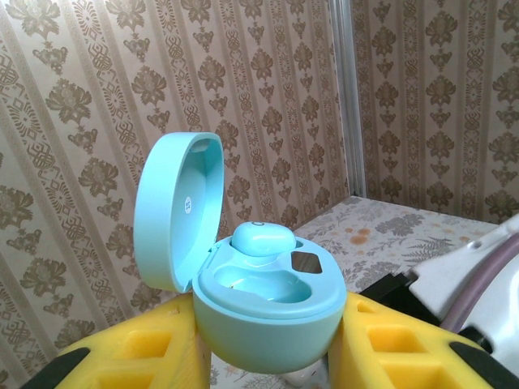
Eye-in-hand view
Operator: Is it the seated earbud or the charging case that's farther from the camera?
Robot: The seated earbud
